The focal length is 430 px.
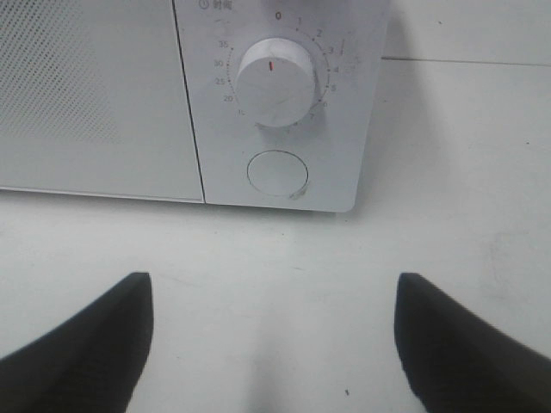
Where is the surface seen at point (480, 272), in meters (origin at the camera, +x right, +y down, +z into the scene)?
(0.120, 0.049, 0.255)

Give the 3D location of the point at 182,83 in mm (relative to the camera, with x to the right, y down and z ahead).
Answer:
(-47, -53, 217)

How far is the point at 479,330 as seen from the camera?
87mm

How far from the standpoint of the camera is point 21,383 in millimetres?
66

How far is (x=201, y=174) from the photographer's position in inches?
10.22

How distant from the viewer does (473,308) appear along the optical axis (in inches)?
9.31

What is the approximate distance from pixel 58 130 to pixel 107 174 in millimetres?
37

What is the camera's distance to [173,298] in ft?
0.789

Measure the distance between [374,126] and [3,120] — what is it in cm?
26.8

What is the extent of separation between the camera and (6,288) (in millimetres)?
244

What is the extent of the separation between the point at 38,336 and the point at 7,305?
0.100 feet

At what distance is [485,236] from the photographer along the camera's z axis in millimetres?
276

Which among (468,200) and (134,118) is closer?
(134,118)

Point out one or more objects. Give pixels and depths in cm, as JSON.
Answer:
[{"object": "round button", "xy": [276, 173], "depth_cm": 24.9}]

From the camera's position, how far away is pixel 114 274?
0.826ft

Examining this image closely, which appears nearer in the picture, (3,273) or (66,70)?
(66,70)

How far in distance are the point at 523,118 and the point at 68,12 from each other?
0.358m

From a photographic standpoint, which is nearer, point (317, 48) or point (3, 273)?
point (317, 48)
